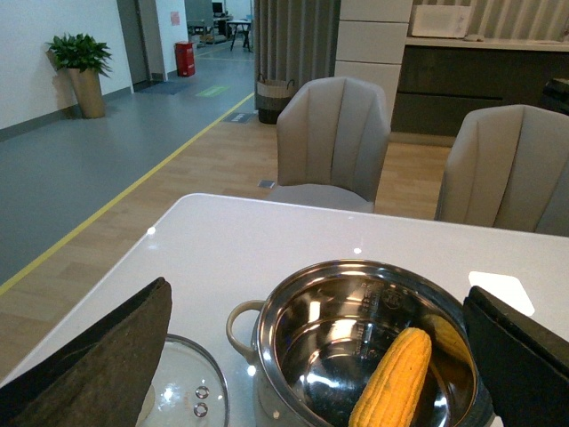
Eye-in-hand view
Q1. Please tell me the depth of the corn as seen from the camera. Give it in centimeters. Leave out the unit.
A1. 33.4

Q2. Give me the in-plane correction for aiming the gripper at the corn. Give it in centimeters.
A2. 9.5 right / 22.9 down

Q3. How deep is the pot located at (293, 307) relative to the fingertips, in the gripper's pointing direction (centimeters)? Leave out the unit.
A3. 23.3

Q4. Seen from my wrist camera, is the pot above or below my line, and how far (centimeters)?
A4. 23.0 down

